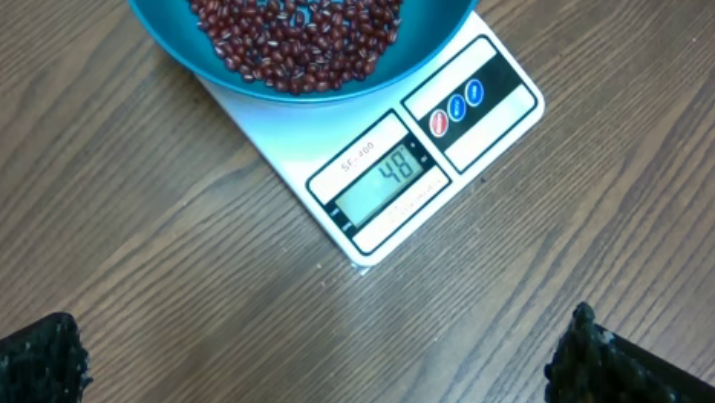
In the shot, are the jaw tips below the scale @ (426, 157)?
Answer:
yes
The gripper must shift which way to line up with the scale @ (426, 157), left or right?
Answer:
right
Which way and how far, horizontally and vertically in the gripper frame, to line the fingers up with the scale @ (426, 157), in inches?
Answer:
right by 2.3 inches, down by 2.0 inches
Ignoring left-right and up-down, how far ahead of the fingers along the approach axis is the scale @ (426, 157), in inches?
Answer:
7.5 inches
